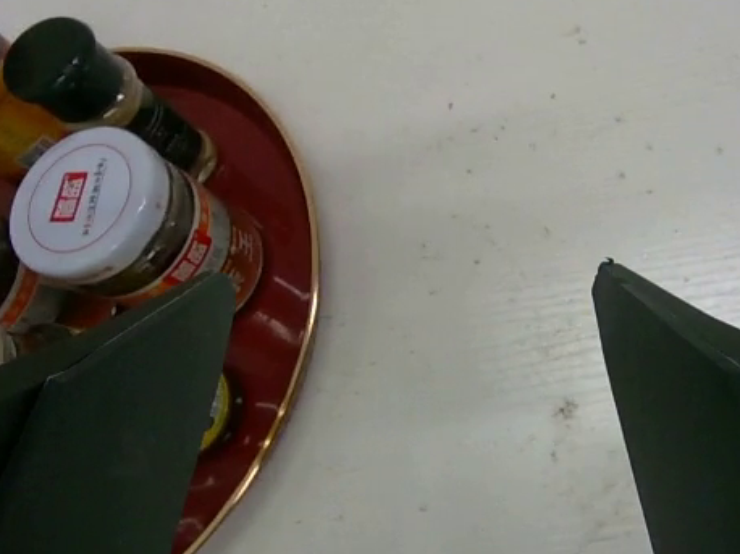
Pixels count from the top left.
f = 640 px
Compared with the jaws, the white-lidded jar seen at 91,207 is off to the left.
